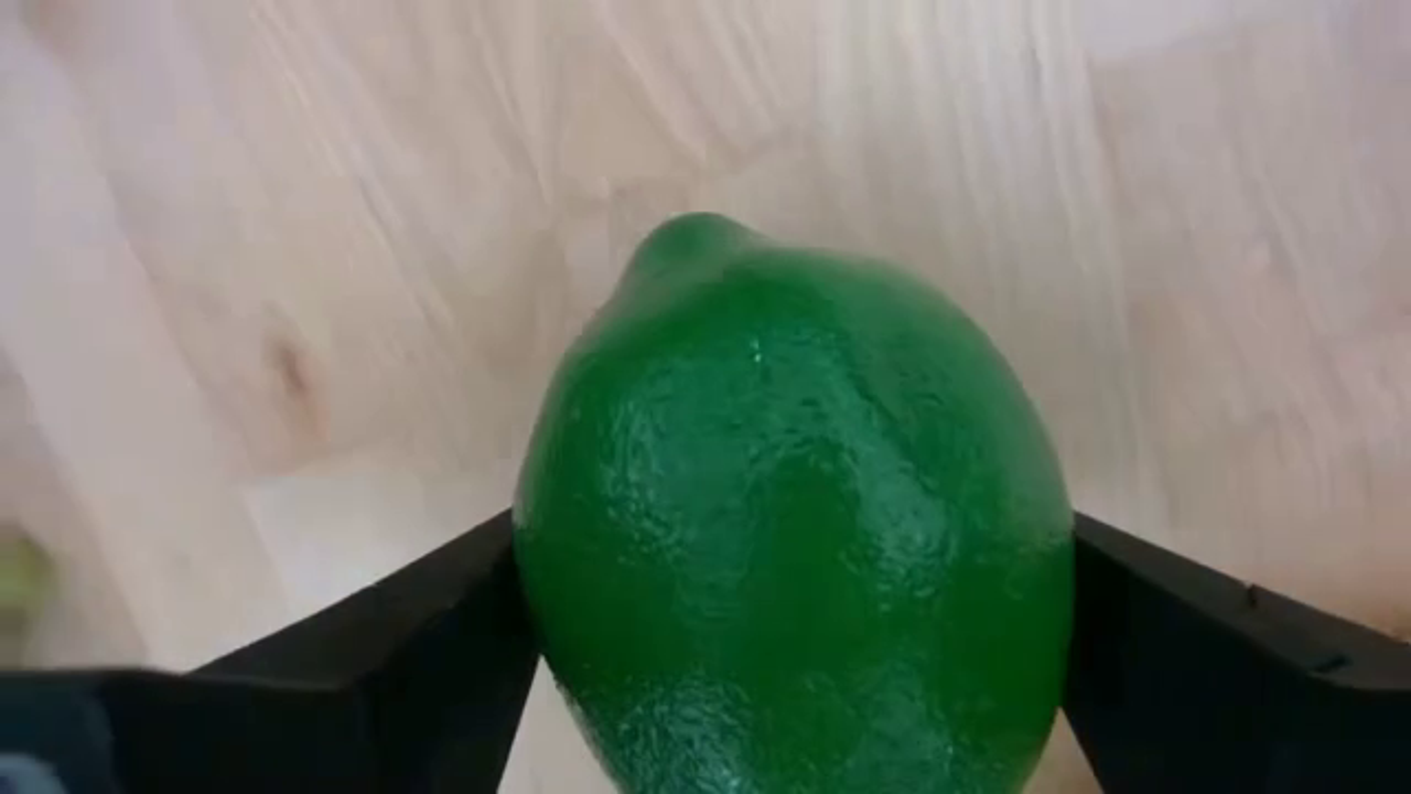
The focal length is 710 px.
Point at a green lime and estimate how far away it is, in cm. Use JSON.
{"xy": [796, 508], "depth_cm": 7.2}
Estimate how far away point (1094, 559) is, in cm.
8.3
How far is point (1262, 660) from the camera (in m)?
0.060
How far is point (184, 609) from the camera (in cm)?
16.9
